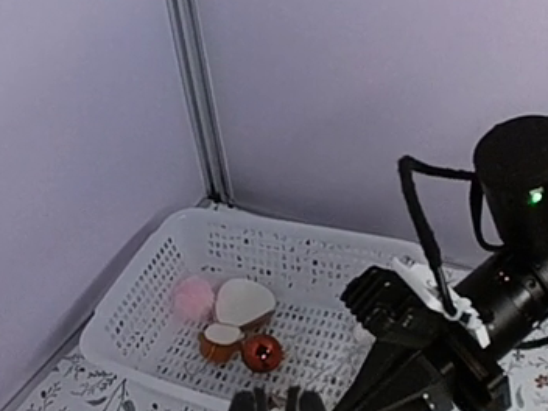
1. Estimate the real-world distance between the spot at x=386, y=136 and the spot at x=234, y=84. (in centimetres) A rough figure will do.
Estimated: 24 cm.
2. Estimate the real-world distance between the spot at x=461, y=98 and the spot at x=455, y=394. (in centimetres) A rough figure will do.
Estimated: 43 cm.
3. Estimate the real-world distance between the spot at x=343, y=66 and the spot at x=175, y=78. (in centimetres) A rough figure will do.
Estimated: 26 cm.
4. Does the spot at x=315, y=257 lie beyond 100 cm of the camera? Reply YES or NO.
NO
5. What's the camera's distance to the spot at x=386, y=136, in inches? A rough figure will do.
I'd estimate 28 in.
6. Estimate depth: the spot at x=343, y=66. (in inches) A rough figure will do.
Roughly 27 in from the viewpoint.
